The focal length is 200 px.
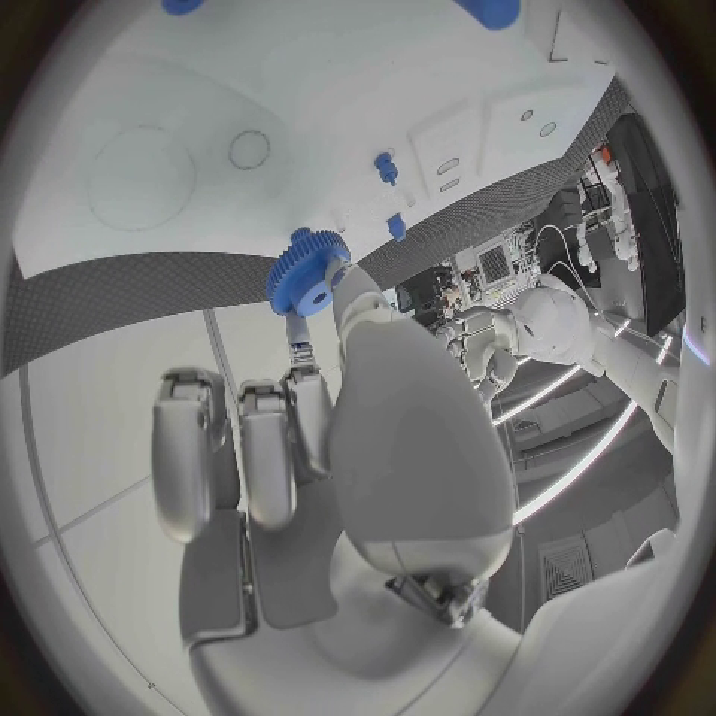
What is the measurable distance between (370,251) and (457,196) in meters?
0.145

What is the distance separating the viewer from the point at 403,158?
0.133m

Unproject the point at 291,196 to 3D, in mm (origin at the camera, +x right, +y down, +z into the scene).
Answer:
(-45, -98, 130)

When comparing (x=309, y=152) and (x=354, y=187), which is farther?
(x=354, y=187)

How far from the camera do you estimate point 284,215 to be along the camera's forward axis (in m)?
0.145

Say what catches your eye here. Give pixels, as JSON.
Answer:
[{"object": "board", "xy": [194, 90]}, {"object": "gear", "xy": [309, 272]}]

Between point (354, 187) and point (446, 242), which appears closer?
point (354, 187)

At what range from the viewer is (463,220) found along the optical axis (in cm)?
31.1

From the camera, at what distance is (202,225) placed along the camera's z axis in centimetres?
10.6

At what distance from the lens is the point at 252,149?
80 mm

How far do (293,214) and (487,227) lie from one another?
474mm

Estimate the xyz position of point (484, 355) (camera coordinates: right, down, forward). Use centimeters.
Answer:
(19.9, -0.3, 26.5)

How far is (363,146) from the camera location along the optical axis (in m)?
0.111

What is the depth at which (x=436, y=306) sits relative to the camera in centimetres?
165.8

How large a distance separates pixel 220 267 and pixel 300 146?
0.134m

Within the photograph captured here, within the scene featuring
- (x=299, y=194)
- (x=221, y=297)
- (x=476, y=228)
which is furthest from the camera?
(x=476, y=228)

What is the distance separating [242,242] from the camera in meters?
0.149

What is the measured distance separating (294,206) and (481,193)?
278mm
